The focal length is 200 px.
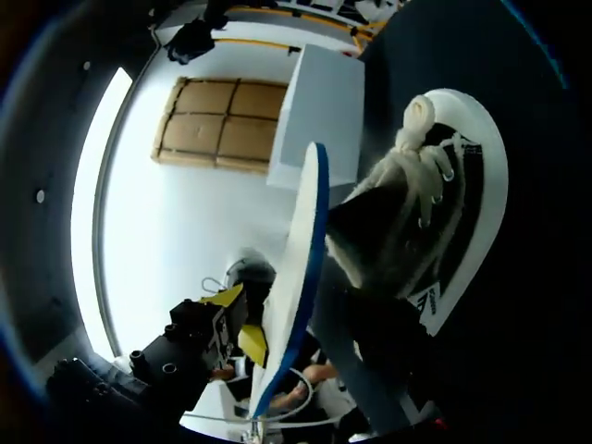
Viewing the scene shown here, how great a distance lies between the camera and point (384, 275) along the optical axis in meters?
0.096

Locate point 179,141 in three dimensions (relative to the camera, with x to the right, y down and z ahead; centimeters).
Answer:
(-92.0, -61.7, 126.6)

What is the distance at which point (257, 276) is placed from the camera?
0.846 feet

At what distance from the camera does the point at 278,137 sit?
634 mm

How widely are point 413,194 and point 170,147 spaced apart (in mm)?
1671

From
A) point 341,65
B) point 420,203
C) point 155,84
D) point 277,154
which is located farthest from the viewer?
point 155,84

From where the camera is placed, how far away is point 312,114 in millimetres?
305

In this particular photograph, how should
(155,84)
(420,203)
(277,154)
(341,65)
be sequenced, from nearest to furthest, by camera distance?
1. (420,203)
2. (341,65)
3. (277,154)
4. (155,84)

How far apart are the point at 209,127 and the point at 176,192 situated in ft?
1.951

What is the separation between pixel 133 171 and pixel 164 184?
40.1 centimetres

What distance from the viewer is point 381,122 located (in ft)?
0.875

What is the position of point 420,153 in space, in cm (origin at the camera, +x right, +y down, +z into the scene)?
(7.8, -4.2, 10.1)

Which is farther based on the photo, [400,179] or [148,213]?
[148,213]

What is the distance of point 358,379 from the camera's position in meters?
0.203

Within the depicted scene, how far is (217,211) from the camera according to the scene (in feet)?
4.791

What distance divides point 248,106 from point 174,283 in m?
1.592

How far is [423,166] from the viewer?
96 mm

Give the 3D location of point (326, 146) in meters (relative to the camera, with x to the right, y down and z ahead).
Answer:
(0.052, -0.124, 0.316)

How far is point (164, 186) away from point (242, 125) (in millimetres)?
827

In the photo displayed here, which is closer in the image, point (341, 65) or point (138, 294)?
point (341, 65)

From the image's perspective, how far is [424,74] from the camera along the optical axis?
16.0 centimetres

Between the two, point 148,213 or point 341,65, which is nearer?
point 341,65

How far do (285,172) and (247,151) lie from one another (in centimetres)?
111.1
